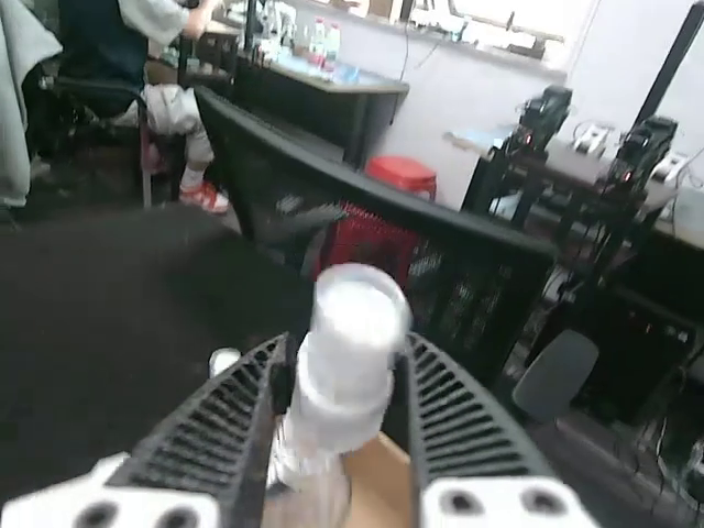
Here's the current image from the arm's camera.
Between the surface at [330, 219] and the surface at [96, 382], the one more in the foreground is the surface at [96, 382].
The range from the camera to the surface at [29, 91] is 1509 mm.
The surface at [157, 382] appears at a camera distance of 451 mm.
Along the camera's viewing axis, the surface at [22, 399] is 408 mm out.
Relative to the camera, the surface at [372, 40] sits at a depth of 2149 mm.
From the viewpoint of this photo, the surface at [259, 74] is 2230 mm away.
